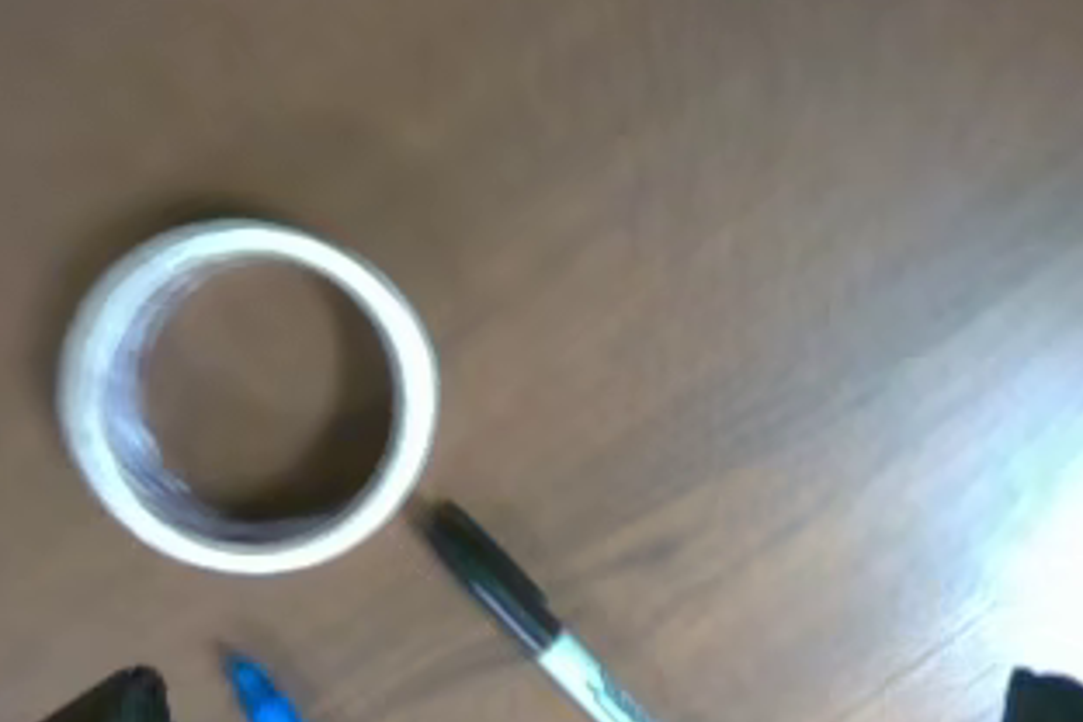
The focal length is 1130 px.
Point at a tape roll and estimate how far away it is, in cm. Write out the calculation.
Pixel: (227, 543)
Edges: (66, 338), (425, 458)
Size in the image = √((425 - 66)² + (458 - 338)²) = 379 px
Real size ≈ 9.6 cm
Depth = focal length × real size / size in the image = 1130 × 9.6 / 379 = 28.6 cm
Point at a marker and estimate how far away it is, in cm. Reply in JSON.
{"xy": [487, 574], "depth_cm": 31.8}
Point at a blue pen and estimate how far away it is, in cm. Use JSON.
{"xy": [272, 720], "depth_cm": 31.6}
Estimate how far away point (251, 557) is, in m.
0.294
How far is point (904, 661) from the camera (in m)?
0.339
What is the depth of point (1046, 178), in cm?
32.7
